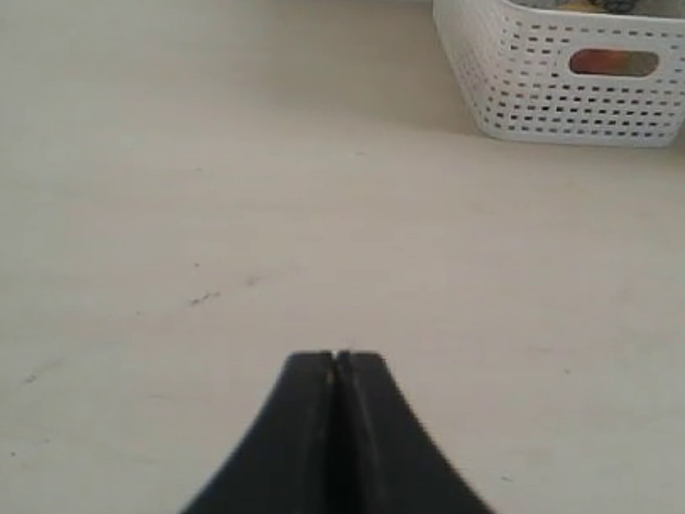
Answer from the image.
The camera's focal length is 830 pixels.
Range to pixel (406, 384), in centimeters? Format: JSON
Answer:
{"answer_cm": 35.1}
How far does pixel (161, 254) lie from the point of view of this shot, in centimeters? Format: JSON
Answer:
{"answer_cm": 39.7}
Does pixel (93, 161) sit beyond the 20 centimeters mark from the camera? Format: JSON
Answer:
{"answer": true}
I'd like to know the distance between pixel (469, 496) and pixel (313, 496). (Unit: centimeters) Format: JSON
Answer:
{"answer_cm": 1.5}
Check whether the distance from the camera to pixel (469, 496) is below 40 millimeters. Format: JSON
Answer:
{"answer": false}
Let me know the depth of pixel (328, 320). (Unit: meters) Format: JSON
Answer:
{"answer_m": 0.375}
